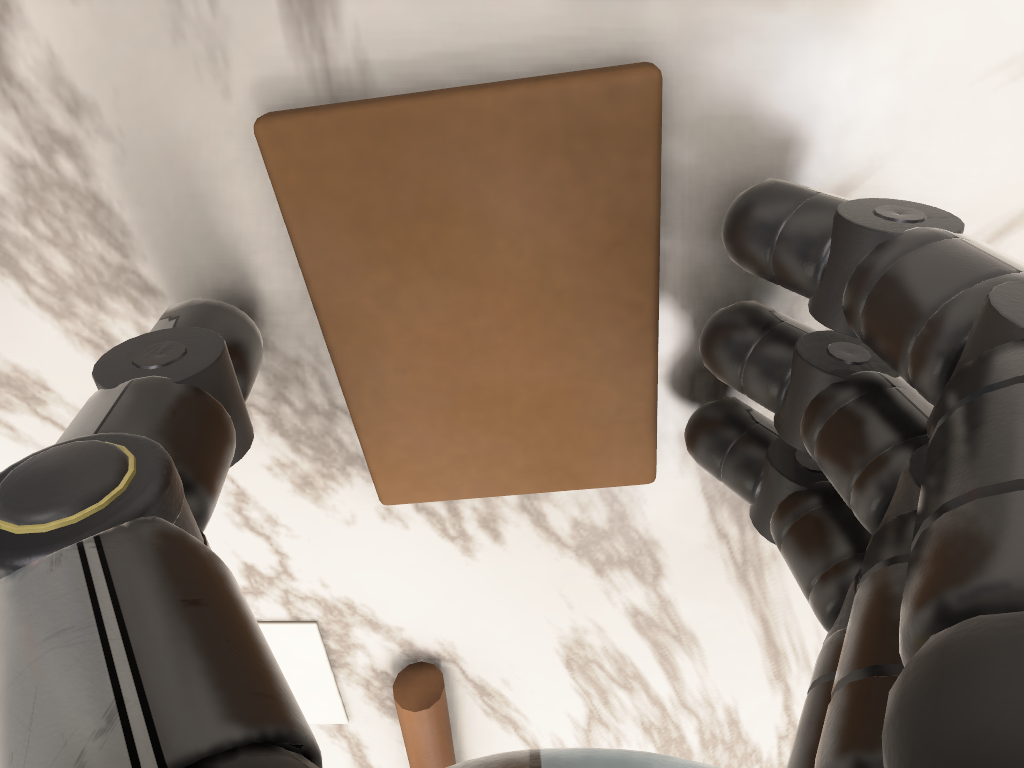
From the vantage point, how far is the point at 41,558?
8.3 cm

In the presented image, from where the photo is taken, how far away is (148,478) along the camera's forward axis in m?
0.096

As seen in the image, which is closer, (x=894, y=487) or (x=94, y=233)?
(x=894, y=487)

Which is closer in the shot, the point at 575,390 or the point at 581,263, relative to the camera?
the point at 581,263

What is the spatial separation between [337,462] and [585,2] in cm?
14.8

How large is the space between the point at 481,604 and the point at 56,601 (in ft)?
0.600

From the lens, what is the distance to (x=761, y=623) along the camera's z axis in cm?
24.9

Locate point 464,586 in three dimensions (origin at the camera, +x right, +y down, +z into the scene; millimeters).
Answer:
(-18, 79, 237)

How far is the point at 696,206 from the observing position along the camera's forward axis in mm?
152

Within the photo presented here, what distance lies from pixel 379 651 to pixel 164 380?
0.183m

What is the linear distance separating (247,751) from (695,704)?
0.883 ft

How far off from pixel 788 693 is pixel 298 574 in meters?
0.223

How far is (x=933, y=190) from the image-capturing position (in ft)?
0.490

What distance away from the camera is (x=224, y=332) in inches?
5.67

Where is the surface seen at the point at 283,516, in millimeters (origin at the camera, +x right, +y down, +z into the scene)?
(-81, 47, 216)

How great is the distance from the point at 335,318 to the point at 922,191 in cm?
15.0

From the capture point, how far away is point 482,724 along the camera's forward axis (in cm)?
29.6

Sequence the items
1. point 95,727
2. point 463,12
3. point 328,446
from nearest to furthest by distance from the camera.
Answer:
point 95,727
point 463,12
point 328,446

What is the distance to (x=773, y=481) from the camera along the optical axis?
0.147m

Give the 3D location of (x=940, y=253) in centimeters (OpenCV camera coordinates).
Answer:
(6.9, -2.1, 9.8)

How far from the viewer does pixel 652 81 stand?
5.01 inches

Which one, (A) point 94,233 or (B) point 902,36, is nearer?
(B) point 902,36

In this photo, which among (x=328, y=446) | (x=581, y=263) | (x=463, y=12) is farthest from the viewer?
(x=328, y=446)
